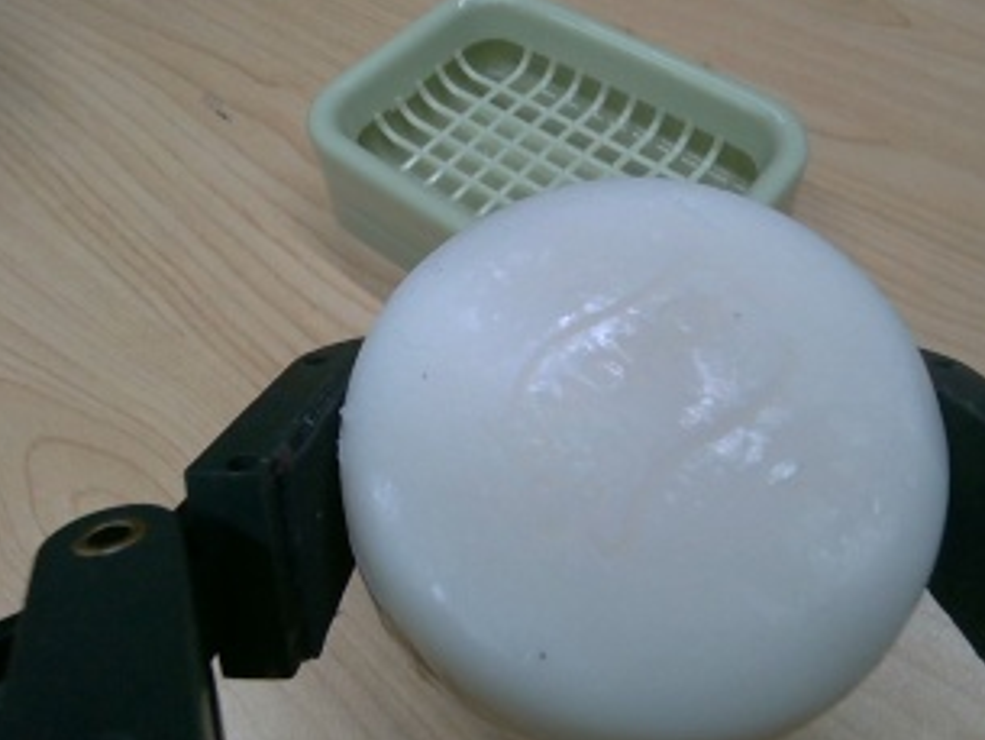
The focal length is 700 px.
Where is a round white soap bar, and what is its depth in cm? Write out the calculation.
Location: (644, 447)
Endpoints: (343, 462), (944, 462)
Size in the image = 944 - 343 = 601 px
Actual size: about 6.4 cm
Depth = focal length * actual size / size in the image = 700 * 6.4 / 601 = 7.5 cm
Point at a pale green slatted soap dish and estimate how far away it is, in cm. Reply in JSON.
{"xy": [511, 101], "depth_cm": 21.6}
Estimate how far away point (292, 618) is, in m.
0.071
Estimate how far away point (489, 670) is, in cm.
6.6
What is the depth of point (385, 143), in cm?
20.5
